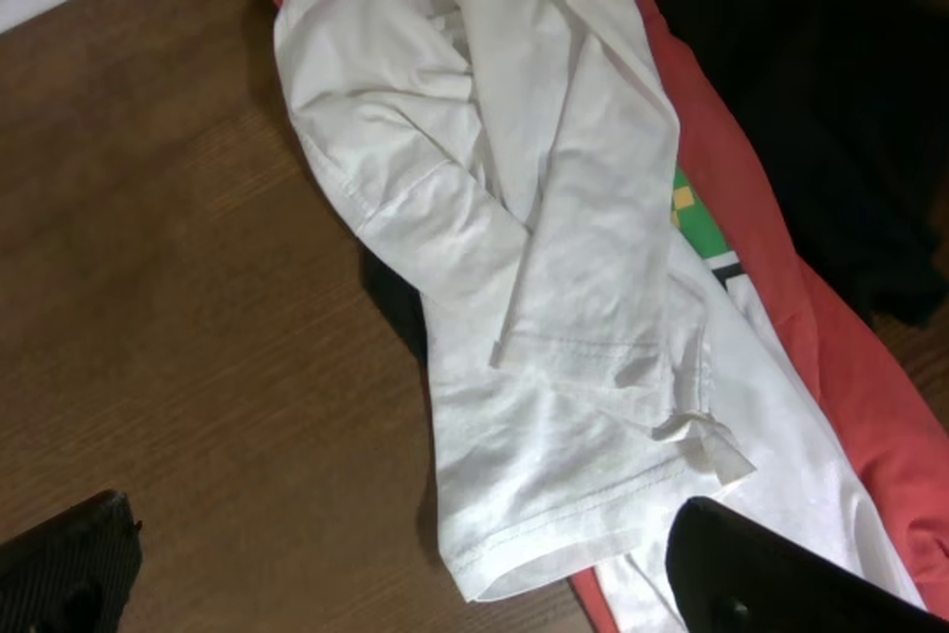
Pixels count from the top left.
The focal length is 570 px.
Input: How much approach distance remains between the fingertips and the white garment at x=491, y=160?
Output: 20.7 cm
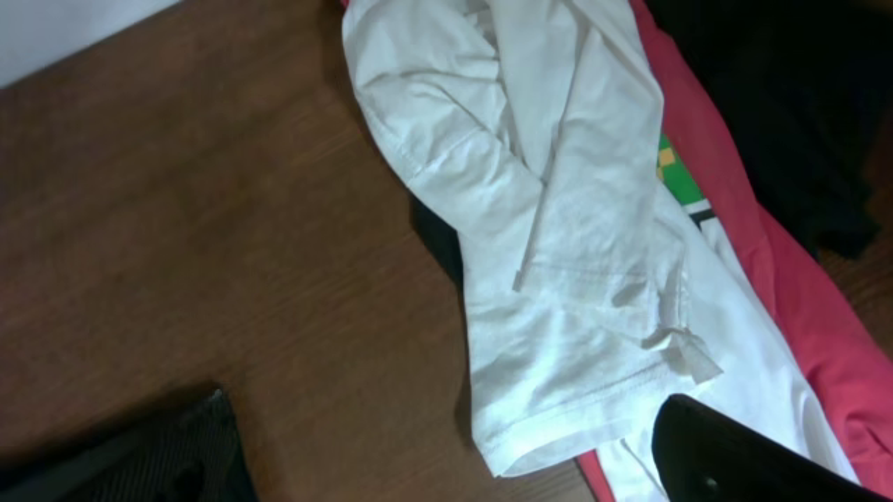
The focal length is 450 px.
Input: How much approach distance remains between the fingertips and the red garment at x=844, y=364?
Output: 14.2 cm
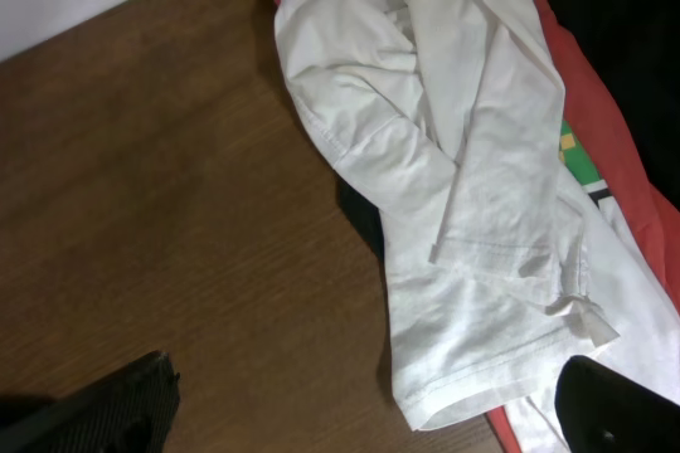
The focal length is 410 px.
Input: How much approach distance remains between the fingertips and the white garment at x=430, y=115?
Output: 20.7 cm
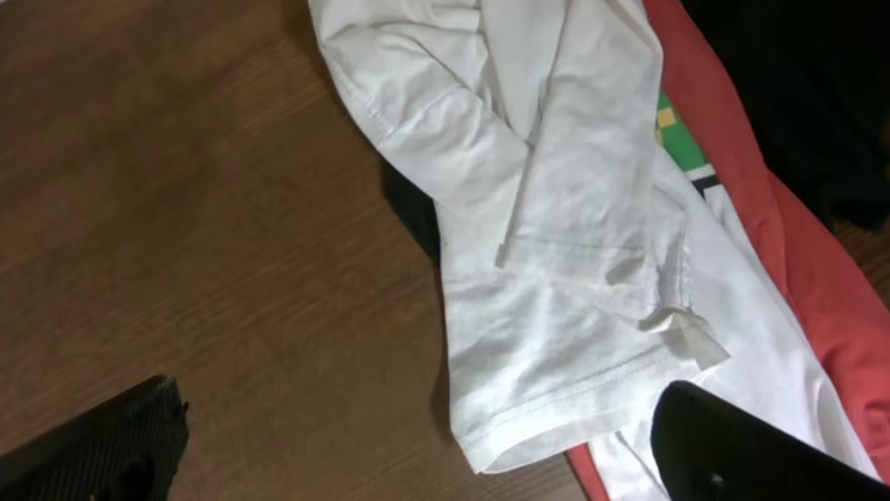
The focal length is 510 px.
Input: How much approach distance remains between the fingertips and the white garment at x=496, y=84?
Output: 20.7 cm
